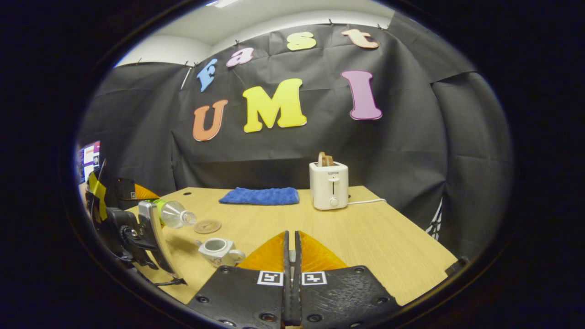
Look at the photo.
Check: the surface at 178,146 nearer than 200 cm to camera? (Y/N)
Y

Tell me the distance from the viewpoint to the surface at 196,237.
Around 29.6 cm

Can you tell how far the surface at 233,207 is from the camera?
Around 54.0 cm

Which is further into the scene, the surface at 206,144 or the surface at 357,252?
The surface at 206,144

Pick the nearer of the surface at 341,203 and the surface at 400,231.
The surface at 400,231

